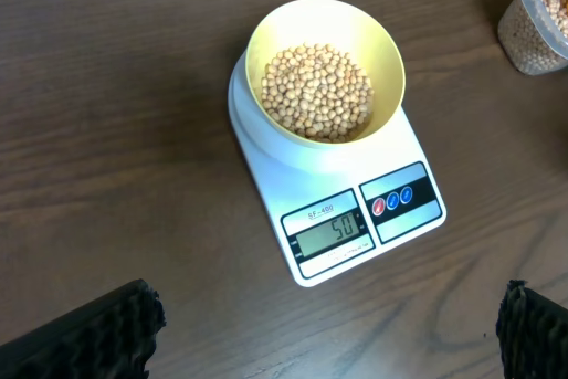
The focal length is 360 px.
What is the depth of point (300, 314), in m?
0.296
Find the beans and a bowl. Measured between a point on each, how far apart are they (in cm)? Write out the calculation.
Beans: at (316, 90), depth ≈ 29.3 cm
Bowl: at (388, 63), depth ≈ 28.8 cm
Difference in the image plane ≈ 6.1 cm
Depth difference = 29.3 − 28.8 = 0.5 cm
Total distance = √(difference in the image plane² + depth difference²) = √(6.1² + 0.5²) = 6.1 cm
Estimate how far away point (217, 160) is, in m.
0.311
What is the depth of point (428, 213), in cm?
32.6
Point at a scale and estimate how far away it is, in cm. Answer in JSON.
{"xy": [357, 220], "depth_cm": 30.6}
